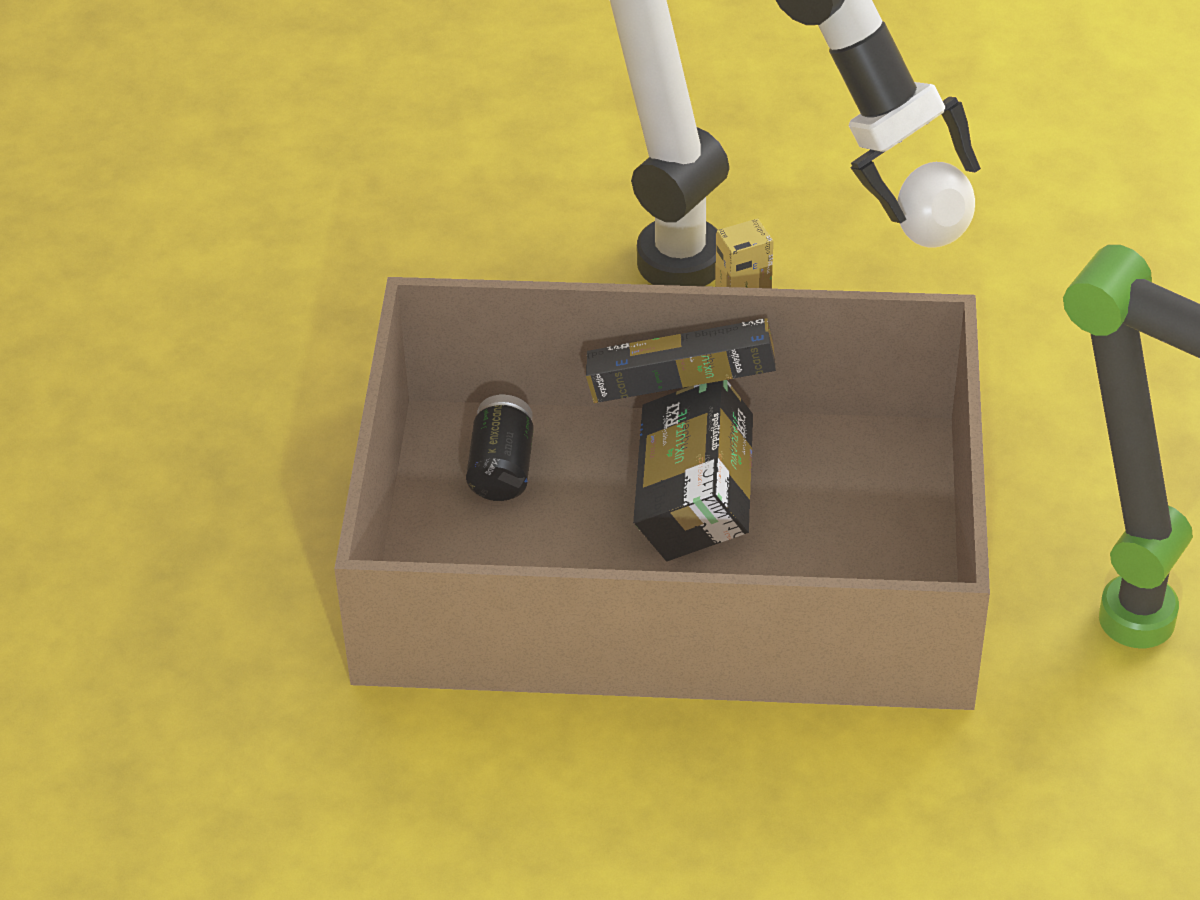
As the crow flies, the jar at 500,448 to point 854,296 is 0.4 m.
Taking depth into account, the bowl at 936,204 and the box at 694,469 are 0.4 m apart.
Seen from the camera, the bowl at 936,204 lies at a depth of 2.6 m.
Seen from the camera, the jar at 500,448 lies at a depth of 2.7 m.
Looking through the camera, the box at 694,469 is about 2.6 m away.
